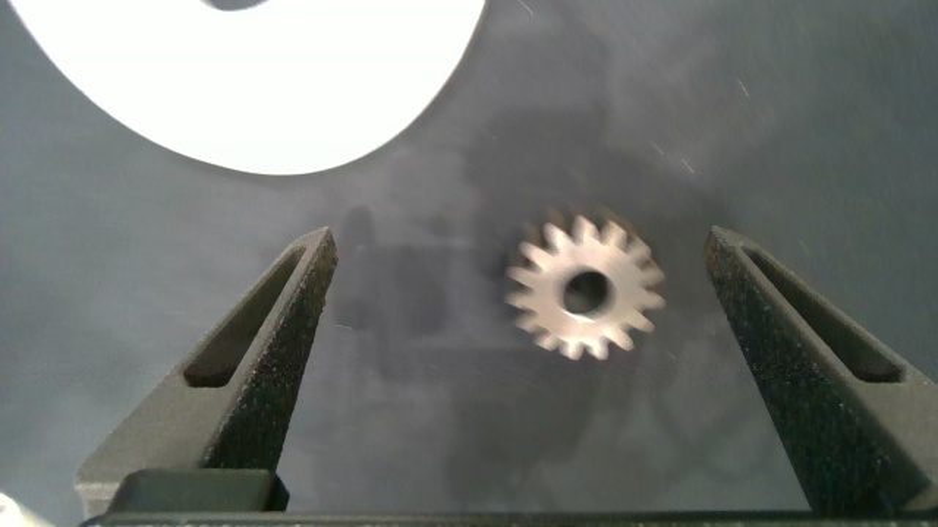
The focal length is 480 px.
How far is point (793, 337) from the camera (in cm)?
8.8
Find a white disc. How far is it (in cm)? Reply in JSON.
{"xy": [271, 88], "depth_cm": 13.9}
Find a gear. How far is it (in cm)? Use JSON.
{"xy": [597, 306], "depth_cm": 15.0}
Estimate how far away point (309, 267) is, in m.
0.110
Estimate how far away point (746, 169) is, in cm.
14.2
